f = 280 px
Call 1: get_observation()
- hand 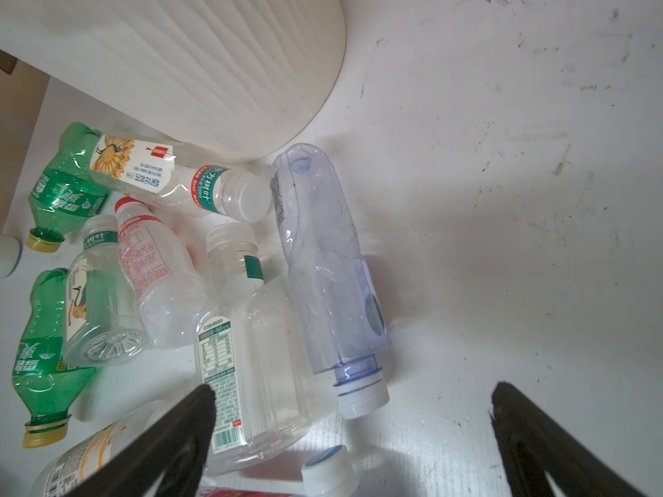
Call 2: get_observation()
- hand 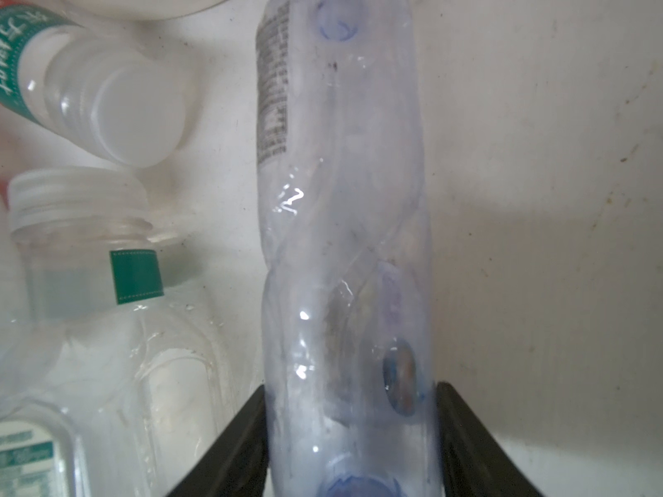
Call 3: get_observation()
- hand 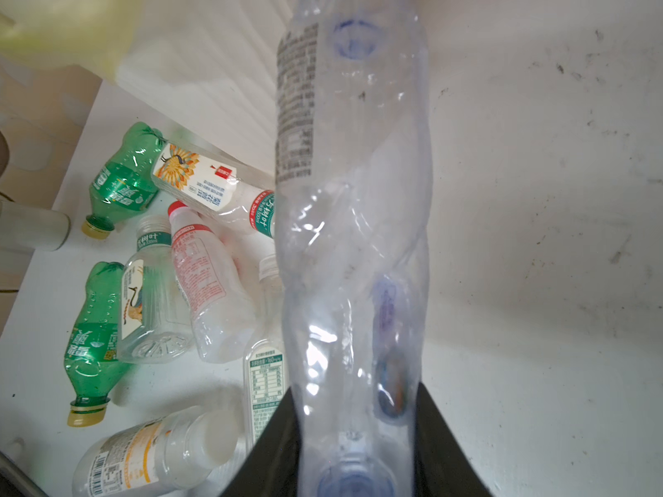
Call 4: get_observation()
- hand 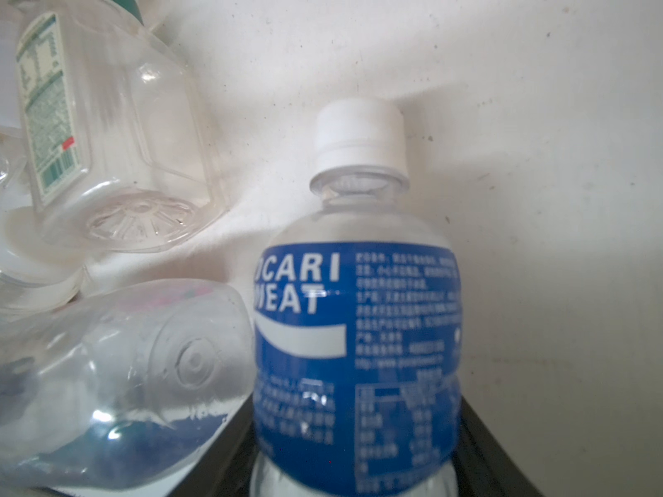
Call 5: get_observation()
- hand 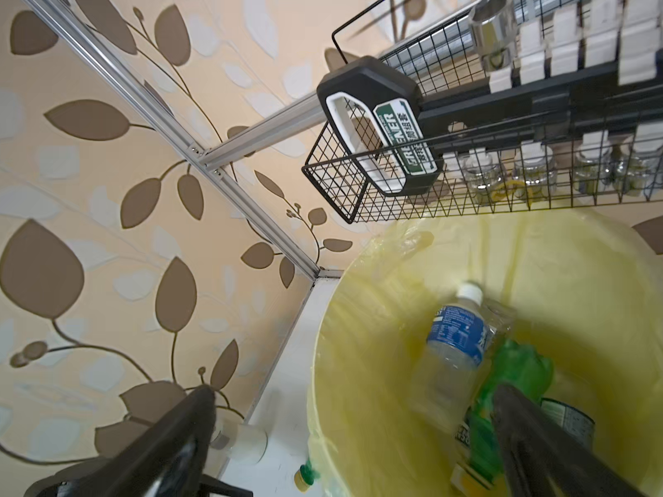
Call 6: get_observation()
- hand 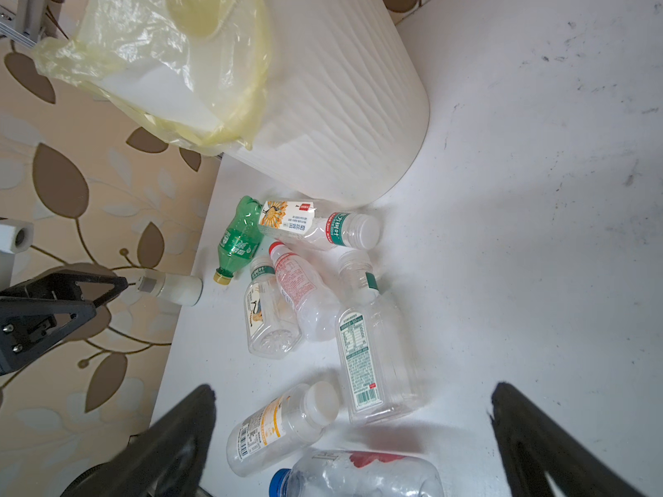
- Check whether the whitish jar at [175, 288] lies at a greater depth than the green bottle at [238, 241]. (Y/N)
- Y
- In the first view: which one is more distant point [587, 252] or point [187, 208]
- Point [187, 208] is further.
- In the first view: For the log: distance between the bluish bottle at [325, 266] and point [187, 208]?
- My estimate is 6.5 in.
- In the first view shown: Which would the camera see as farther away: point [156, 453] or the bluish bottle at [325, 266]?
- It's the bluish bottle at [325, 266].
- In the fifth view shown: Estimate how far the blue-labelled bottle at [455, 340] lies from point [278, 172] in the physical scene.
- approx 18.0 in
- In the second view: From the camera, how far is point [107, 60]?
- Its depth is about 3.9 in.
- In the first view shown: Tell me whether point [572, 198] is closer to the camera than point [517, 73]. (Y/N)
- Y
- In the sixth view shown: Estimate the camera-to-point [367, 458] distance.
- Looks like 9.4 in.
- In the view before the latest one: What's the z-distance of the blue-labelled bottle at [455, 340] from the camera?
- It's about 13.0 in away.
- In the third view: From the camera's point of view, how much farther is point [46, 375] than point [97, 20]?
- Depth difference is 12.7 in.
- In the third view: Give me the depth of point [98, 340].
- Looks like 12.6 in.
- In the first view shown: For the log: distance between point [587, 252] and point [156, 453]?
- They're about 8.8 in apart.
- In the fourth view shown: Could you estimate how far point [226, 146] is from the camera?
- That's 6.0 in.
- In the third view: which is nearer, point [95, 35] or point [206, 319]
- Point [95, 35], I think.
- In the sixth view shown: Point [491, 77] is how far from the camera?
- Around 12.2 in.
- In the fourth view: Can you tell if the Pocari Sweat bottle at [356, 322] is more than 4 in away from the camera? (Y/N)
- N
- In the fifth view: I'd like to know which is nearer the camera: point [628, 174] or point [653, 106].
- I'd say point [653, 106].
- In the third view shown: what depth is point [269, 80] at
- It's about 6.9 in away.
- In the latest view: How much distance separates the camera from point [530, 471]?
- It's roughly 3.0 in from the lens.
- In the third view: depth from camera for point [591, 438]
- It's roughly 6.4 in from the lens.
